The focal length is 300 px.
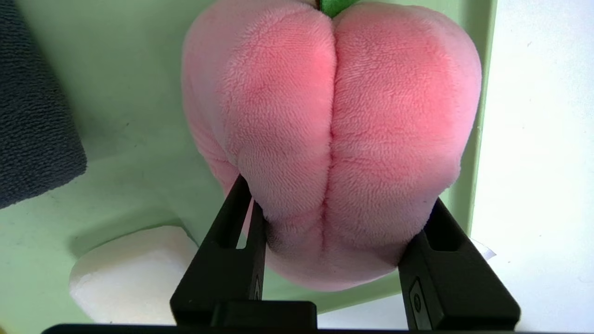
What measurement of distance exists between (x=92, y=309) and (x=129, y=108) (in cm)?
10.5

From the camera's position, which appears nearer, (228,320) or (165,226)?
(228,320)

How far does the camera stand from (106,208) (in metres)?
0.158

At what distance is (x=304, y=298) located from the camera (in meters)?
0.212

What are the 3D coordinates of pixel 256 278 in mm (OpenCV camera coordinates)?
(-12, 31, 85)

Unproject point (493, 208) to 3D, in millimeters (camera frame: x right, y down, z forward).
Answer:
(129, 27, 198)

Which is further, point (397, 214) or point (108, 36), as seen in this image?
point (108, 36)

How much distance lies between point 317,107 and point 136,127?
0.339 ft

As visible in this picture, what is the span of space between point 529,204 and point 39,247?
0.986 feet

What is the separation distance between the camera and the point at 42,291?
0.178 m

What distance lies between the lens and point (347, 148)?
80 millimetres

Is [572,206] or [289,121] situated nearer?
[289,121]

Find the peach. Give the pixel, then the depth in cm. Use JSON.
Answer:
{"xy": [332, 139], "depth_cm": 8.1}

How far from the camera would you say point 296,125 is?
0.254 ft

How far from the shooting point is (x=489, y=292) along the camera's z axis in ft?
0.238

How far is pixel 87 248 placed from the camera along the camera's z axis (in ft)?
0.552

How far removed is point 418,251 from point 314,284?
0.167 feet

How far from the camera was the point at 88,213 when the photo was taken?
0.518ft
